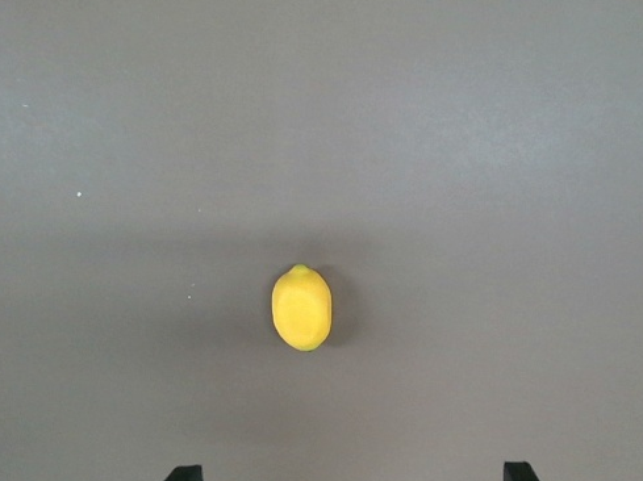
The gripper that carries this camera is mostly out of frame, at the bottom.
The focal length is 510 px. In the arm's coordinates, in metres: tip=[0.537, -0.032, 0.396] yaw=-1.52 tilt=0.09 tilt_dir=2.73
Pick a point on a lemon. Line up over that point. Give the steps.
Lemon: at (300, 291)
Spot straight below the gripper: (387, 271)
Offset right in the picture ~ -0.086 m
Offset up in the picture ~ -0.010 m
Picture right, in the arm's axes = (cos(yaw), sin(yaw)) = (cos(-1.52), sin(-1.52)) = (0.051, -0.999)
Picture up, in the arm's axes = (-sin(yaw), cos(yaw)) = (0.999, 0.051)
Move = offset right * picture right + offset up * picture up = -0.086 * (0.051, -0.999) + (-0.010) * (0.999, 0.051) = (-0.014, 0.085) m
Goal = tip + move = (0.537, -0.032) + (-0.014, 0.085) = (0.523, 0.053) m
Length of the move = sqrt((-0.014)**2 + 0.085**2) = 0.086 m
Already lined up (within 0.02 m)? 0.086 >= 0.02, so no
